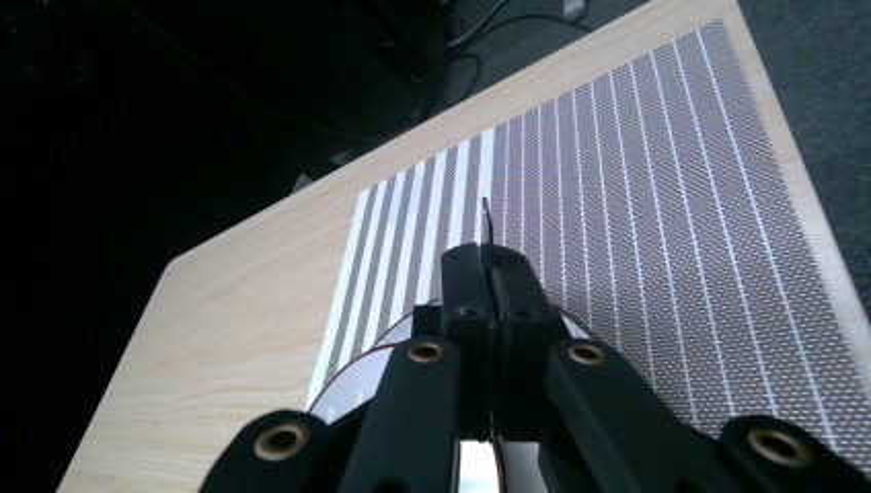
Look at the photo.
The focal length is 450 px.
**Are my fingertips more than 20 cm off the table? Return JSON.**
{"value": false}

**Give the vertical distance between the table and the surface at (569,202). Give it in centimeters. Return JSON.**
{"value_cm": 0.0}

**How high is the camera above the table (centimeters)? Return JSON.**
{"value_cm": 19.7}

